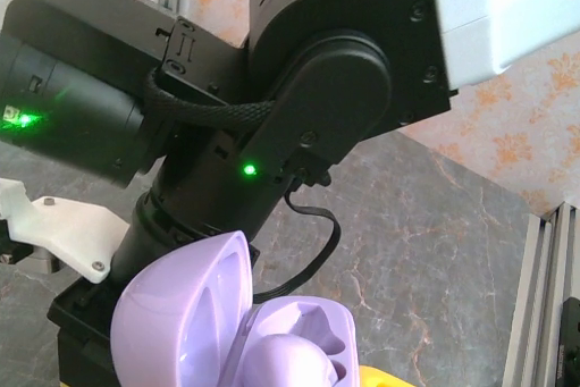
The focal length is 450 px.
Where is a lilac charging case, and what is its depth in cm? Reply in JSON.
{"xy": [184, 327], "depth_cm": 5.6}
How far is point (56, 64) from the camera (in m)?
0.155
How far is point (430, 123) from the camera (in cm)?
69.0
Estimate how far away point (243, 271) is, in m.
0.095
